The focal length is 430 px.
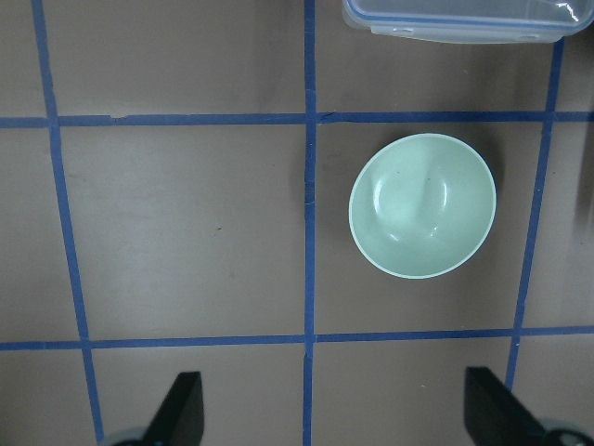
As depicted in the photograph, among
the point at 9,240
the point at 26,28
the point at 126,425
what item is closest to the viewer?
the point at 26,28

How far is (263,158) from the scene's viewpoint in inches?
16.82

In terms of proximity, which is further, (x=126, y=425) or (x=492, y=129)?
(x=126, y=425)

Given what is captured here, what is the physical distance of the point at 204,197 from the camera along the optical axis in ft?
1.428

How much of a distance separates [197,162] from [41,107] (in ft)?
0.498

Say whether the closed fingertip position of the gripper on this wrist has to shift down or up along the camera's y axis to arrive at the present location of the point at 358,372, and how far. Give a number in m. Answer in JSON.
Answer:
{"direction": "down", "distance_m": 0.114}

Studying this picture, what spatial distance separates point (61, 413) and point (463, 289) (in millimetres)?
479

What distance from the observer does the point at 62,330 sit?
0.468 metres

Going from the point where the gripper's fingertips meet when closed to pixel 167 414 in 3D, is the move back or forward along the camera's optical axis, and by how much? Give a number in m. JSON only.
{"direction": "back", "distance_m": 0.043}

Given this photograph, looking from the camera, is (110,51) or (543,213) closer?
(110,51)

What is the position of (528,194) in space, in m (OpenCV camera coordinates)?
(0.239, -0.030, 0.449)

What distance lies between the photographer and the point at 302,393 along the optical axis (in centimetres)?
50.2

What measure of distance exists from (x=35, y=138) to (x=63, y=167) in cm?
3.6

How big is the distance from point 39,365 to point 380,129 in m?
0.449

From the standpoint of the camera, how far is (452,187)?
428 millimetres

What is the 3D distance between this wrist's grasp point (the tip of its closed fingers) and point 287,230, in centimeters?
29.4

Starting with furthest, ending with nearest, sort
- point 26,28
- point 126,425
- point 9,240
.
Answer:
point 126,425 > point 9,240 > point 26,28

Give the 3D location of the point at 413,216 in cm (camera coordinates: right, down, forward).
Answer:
(11.9, -0.6, 44.8)

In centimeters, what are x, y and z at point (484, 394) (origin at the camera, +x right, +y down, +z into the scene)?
(5.5, 5.1, 12.9)

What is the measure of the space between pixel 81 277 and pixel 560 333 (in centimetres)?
53.6

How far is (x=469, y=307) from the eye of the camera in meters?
0.482

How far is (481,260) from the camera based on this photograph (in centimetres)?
46.8

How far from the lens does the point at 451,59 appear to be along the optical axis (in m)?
0.410

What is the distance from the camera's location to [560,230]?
461 mm

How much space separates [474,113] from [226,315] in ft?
1.083

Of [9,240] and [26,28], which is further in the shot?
[9,240]

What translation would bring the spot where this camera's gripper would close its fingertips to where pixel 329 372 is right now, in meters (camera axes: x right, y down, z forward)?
(0.024, 0.114, 0.336)
